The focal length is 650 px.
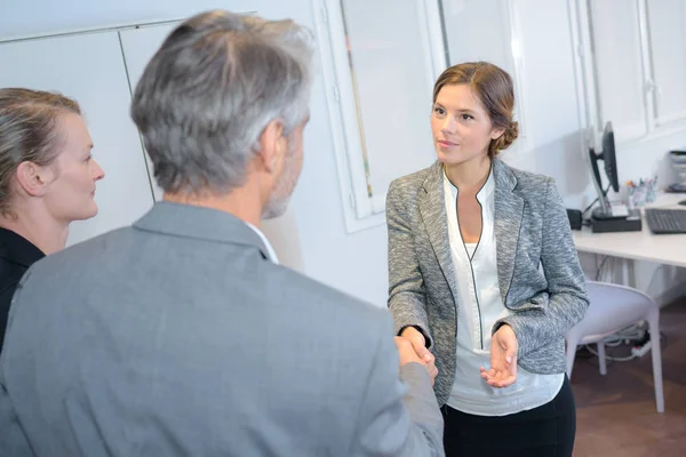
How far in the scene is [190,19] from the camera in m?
0.80

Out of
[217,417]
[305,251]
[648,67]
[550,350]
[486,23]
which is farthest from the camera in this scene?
[648,67]

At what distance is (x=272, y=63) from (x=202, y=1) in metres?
1.93

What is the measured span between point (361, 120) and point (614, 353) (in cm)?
192

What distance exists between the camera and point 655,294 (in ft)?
13.2

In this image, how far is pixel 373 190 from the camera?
9.86 ft

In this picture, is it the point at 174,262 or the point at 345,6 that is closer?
the point at 174,262

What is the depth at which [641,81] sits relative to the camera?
391 cm

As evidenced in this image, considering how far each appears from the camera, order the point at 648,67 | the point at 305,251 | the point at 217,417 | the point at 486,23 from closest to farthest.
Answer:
the point at 217,417
the point at 305,251
the point at 486,23
the point at 648,67

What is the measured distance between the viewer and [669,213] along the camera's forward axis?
3.23m

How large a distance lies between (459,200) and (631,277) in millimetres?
2668

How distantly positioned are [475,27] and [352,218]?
3.95ft

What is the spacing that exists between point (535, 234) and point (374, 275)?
4.88 ft

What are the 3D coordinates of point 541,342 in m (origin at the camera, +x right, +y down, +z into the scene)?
(0.47, 0.27, 1.53)

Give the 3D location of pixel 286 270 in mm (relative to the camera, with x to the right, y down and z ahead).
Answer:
(-66, 49, 758)

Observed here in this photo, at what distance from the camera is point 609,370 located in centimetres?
336

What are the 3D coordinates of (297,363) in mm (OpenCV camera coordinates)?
(-50, 150, 716)

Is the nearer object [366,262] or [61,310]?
[61,310]

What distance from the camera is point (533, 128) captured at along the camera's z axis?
11.3 ft

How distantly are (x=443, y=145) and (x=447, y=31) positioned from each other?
66.4 inches

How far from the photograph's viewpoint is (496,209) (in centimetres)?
160

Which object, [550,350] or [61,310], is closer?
[61,310]

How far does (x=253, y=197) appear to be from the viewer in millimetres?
822
